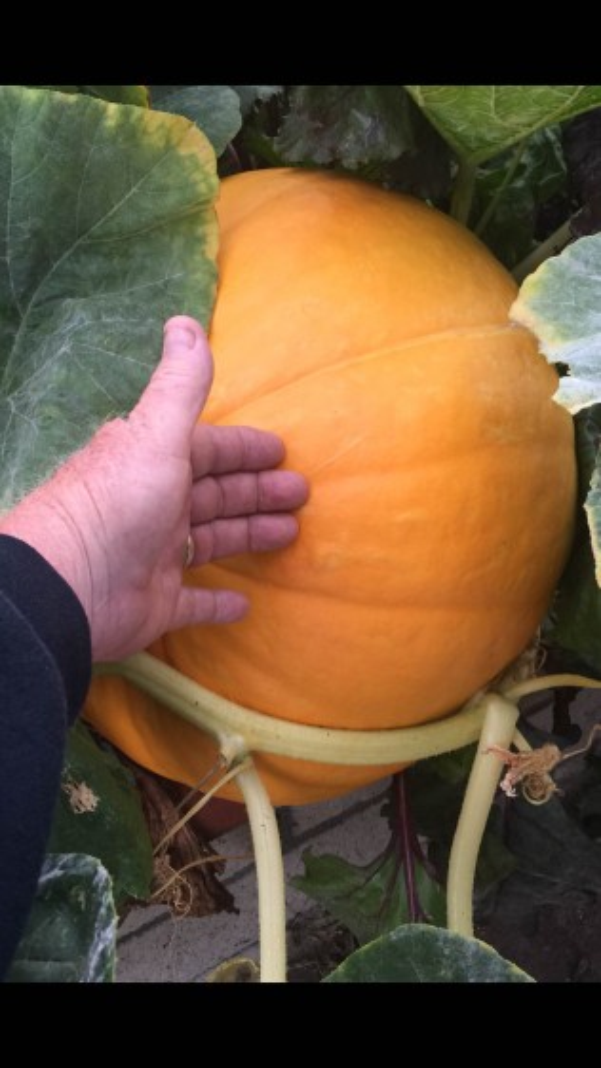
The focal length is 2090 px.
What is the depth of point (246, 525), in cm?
113.0
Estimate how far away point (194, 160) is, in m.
1.142
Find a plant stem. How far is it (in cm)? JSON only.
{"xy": [286, 732], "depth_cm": 115.8}
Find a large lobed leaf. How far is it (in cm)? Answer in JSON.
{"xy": [426, 960], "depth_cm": 100.5}
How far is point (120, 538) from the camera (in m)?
1.047
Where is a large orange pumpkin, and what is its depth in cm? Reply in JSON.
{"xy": [377, 472], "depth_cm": 111.9}
